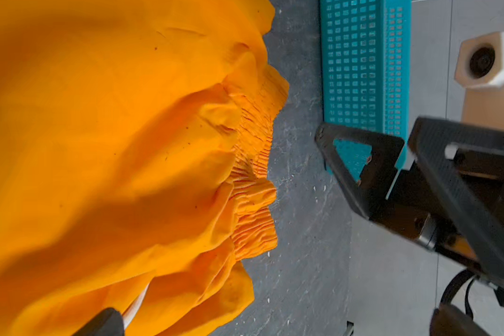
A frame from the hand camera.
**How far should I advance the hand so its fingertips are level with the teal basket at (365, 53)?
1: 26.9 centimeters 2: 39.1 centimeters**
2

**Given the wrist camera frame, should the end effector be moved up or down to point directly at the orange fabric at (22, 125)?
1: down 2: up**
2

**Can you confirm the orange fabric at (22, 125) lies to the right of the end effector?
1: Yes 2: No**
2

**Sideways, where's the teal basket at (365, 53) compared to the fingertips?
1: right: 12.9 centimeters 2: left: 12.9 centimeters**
1

